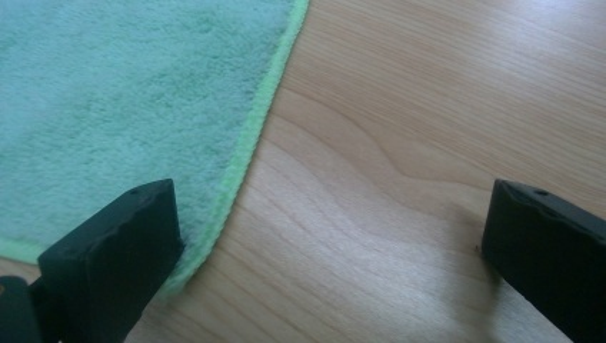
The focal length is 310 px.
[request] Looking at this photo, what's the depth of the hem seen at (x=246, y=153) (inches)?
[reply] 4.5 inches
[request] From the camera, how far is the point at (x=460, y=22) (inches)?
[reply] 5.5 inches
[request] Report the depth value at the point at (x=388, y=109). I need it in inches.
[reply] 4.7 inches
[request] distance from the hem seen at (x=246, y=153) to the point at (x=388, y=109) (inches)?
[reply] 2.2 inches
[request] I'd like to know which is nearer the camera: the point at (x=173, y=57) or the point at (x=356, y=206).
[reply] The point at (x=356, y=206)
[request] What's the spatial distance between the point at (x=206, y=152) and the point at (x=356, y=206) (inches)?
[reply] 2.1 inches
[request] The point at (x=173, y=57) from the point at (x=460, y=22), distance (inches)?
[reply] 5.0 inches
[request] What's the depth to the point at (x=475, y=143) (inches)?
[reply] 4.4 inches
